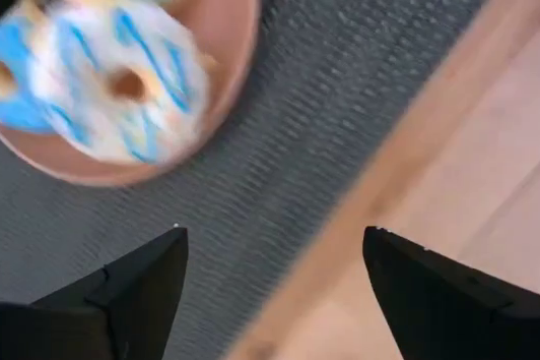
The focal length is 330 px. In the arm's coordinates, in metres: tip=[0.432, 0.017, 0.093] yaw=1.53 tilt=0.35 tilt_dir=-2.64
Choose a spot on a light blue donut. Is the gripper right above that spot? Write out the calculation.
Light blue donut: at (18, 112)
Going straight down, the gripper lands at: (294, 210)
Offset right in the image ≈ -0.158 m
Offset up in the image ≈ 0.060 m
Image right, in the arm's axes = (cos(yaw), sin(yaw)) = (cos(1.53), sin(1.53)) = (0.041, 0.999)
Image up, in the arm's axes = (-sin(yaw), cos(yaw)) = (-0.999, 0.041)
Move = offset right × image right + offset up × image up = -0.158 × (0.041, 0.999) + 0.060 × (-0.999, 0.041) = (-0.066, -0.155) m
Target = tip + move = (0.432, 0.017) + (-0.066, -0.155) = (0.366, -0.138) m
Distance to move = √((-0.066)² + (-0.155)²) = 0.168 m
Lined up (within 0.02 m)? 0.168 ≥ 0.02, so no
